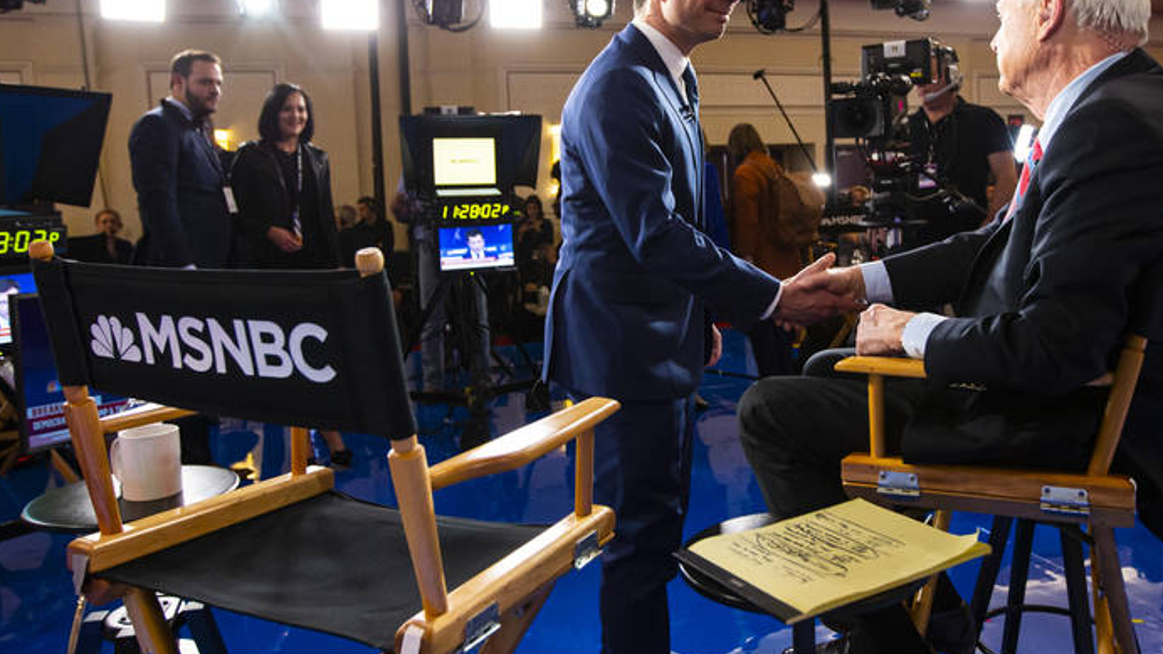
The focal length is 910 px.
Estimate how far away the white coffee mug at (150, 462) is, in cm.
148.7
